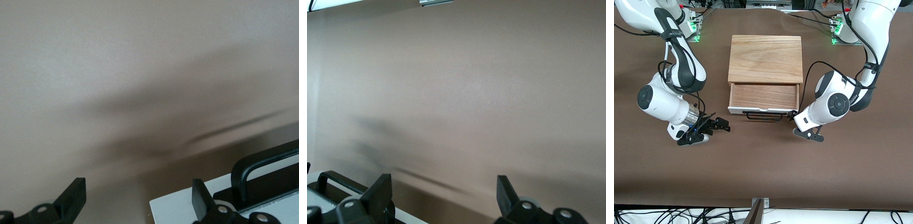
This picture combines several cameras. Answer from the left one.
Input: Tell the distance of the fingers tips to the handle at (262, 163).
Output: Approximately 10.6 cm.
